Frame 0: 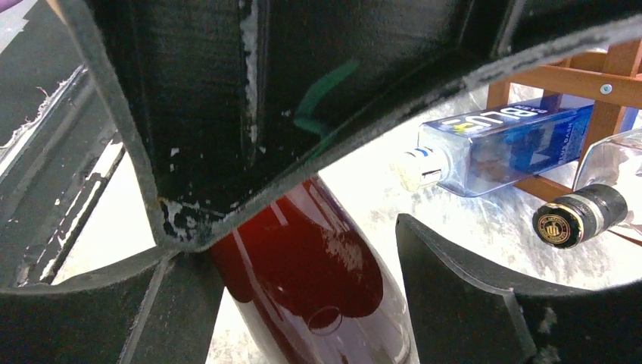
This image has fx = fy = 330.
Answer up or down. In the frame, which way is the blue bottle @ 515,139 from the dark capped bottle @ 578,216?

up

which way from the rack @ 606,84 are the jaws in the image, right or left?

left

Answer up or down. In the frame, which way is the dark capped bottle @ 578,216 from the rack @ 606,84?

down

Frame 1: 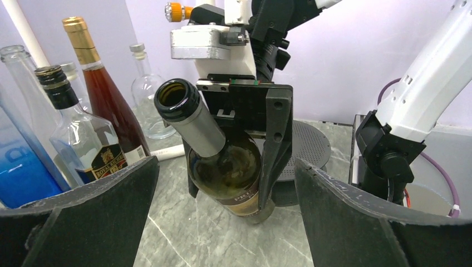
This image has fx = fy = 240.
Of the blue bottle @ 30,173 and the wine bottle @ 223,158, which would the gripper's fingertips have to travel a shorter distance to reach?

wine bottle

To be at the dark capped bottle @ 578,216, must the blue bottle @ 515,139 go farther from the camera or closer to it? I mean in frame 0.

closer

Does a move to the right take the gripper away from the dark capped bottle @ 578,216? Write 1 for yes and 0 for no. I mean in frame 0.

0

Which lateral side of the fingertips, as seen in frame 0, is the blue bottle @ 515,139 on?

right

